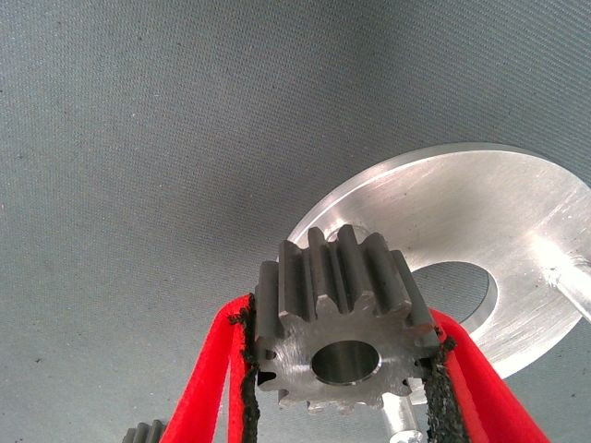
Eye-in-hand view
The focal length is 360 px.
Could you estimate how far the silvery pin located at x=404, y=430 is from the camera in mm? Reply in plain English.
The silvery pin located at x=404, y=430 lies at roughly 153 millimetres from the camera.
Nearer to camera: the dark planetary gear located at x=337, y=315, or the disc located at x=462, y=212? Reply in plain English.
When the dark planetary gear located at x=337, y=315 and the disc located at x=462, y=212 are compared by distance to the camera, the closer is the dark planetary gear.
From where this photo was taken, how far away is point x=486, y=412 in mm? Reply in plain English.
Seen from the camera, point x=486, y=412 lies at a depth of 65 millimetres.
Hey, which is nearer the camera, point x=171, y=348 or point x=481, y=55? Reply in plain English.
Of point x=171, y=348 and point x=481, y=55, the camera is closer to point x=481, y=55.
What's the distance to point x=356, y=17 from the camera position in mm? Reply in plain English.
The camera is separated from point x=356, y=17 by 93 millimetres.
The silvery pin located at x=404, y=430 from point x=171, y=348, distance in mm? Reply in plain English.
Measured point to point, the silvery pin located at x=404, y=430 and point x=171, y=348 are 106 millimetres apart.
